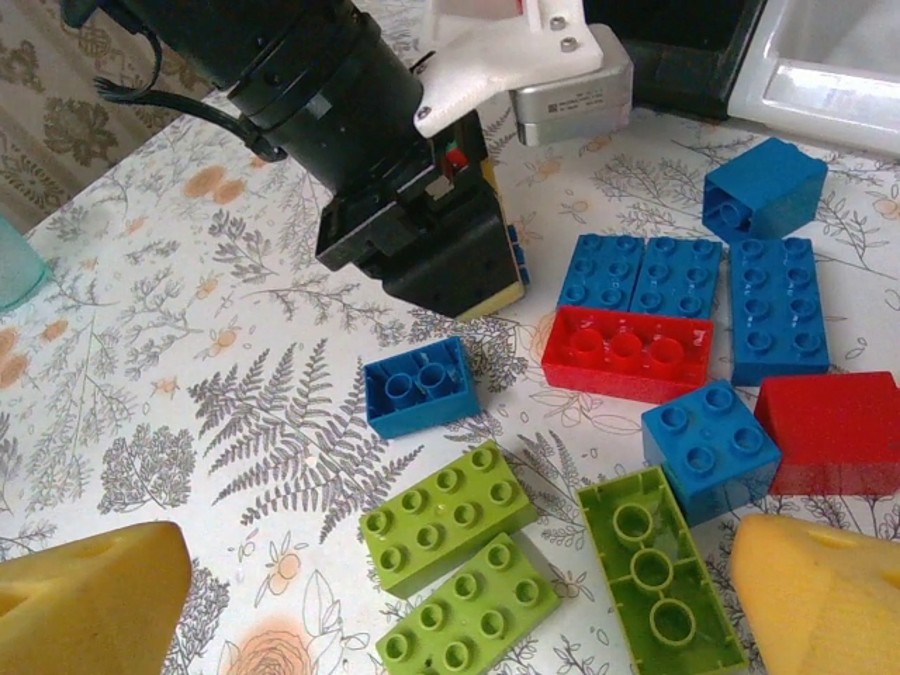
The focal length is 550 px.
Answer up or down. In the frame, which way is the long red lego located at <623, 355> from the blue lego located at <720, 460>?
up
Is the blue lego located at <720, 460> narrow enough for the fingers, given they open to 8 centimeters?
Yes.
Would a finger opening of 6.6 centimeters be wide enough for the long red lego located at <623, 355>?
Yes.
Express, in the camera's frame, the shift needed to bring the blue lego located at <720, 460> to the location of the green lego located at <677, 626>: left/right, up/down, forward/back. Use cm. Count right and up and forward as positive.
[-2, -5, +0]
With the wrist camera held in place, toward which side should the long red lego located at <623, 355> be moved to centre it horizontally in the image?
left
